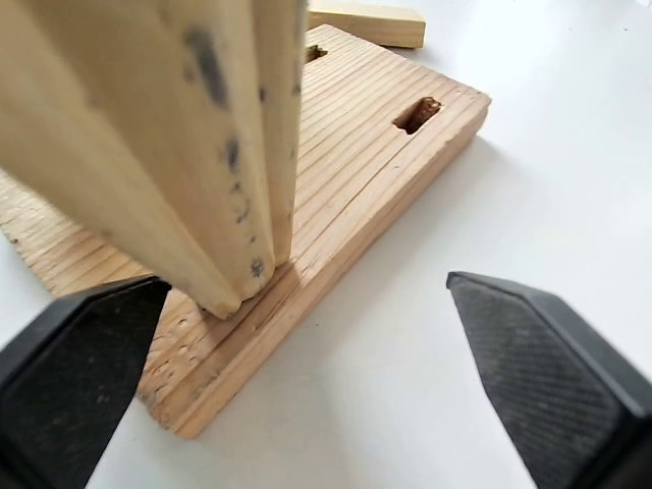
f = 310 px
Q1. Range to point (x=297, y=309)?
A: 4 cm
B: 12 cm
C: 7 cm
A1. B

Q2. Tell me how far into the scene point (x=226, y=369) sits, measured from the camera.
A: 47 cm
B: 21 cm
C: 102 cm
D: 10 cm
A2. D

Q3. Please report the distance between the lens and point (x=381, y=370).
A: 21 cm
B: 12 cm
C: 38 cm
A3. B

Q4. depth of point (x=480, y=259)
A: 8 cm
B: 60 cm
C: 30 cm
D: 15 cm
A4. D

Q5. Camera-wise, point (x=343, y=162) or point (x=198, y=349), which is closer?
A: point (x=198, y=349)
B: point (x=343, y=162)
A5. A

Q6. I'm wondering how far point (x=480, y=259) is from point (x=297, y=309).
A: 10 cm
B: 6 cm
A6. A

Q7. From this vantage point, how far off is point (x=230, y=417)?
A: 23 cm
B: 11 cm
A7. B

